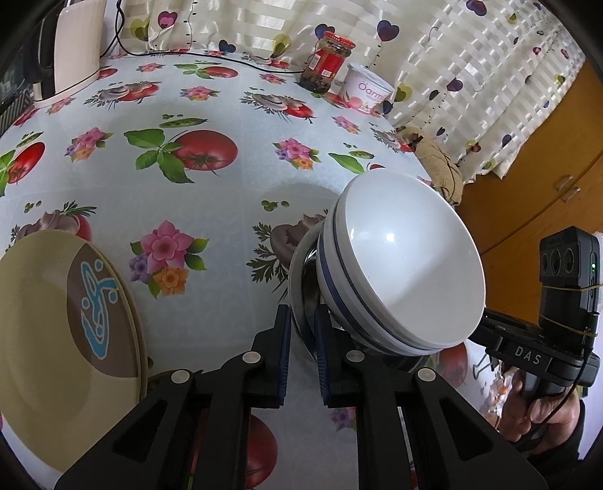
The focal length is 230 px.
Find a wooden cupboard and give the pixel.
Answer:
[528,195]

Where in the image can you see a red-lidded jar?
[326, 64]

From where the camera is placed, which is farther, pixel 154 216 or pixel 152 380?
pixel 154 216

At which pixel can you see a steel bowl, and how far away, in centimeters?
(299, 271), 13.4 centimeters

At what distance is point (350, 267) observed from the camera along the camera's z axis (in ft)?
0.310

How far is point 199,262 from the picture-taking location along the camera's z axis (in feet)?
0.491

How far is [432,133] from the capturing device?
69.6 cm

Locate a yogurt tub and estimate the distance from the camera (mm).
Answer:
[366, 89], 369 mm

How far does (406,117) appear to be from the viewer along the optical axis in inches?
22.77

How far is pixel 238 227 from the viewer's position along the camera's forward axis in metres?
0.175

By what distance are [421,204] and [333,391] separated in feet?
0.438

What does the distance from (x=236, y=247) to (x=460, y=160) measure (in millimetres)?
971

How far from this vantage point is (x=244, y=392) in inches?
2.48

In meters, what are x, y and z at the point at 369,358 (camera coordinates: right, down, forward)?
(0.025, 0.038, 0.075)

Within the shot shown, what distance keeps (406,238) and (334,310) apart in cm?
7.9

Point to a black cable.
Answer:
[225, 56]

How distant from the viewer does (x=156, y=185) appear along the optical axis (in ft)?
0.527

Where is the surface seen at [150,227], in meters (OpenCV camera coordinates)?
(-0.110, -0.019, 0.144)

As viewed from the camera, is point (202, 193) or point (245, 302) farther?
point (202, 193)

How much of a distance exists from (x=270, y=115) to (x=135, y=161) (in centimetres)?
18.7

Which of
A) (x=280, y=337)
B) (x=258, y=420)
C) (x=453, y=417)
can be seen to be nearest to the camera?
(x=453, y=417)

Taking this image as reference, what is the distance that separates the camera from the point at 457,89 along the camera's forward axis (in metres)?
0.495
